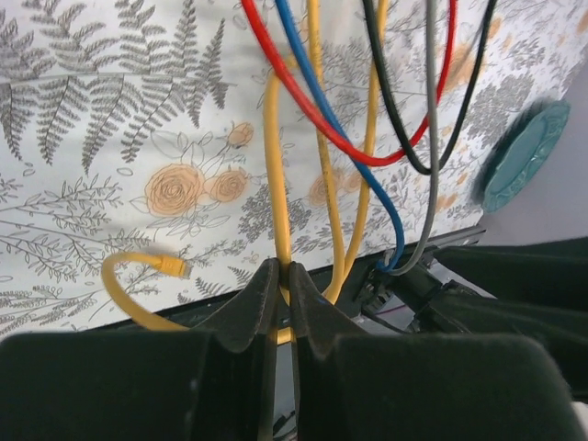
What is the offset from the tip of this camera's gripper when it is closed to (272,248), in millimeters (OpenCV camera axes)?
(-12, 5, 188)

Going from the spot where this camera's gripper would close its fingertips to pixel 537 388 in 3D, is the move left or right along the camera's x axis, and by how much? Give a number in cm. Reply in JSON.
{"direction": "right", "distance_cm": 2.2}

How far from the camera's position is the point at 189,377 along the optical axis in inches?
1.50

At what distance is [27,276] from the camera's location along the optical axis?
0.681 ft

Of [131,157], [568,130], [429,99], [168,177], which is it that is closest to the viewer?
[131,157]

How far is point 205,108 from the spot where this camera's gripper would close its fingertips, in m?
0.12

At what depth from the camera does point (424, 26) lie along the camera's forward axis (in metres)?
0.28

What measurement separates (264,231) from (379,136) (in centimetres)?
14.0

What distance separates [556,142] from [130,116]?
0.71m

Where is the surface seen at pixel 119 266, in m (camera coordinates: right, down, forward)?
(-0.114, 0.029, 0.244)

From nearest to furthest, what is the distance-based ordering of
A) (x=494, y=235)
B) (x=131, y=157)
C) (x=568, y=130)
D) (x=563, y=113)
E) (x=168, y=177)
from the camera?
(x=131, y=157) → (x=168, y=177) → (x=563, y=113) → (x=568, y=130) → (x=494, y=235)

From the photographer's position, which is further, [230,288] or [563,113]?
[563,113]

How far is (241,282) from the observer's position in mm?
340

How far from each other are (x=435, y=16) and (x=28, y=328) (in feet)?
1.20

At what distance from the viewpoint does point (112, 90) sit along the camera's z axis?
0.18m

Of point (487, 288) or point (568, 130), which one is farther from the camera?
point (568, 130)

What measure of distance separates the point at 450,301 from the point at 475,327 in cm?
2.0

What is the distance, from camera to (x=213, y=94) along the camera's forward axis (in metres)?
0.21

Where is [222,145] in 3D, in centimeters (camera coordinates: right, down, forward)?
(-4.2, -5.2, 23.8)

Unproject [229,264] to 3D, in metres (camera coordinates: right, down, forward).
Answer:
(-0.050, 0.035, 0.313)

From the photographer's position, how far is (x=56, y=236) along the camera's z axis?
0.20 meters

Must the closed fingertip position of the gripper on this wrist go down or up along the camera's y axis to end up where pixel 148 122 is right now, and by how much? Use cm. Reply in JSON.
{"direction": "up", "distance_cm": 7.4}

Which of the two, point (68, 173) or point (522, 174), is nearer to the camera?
point (68, 173)

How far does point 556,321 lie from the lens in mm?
161

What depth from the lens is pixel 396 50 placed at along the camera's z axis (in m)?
0.28

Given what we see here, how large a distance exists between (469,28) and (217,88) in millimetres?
254

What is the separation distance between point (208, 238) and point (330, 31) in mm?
170
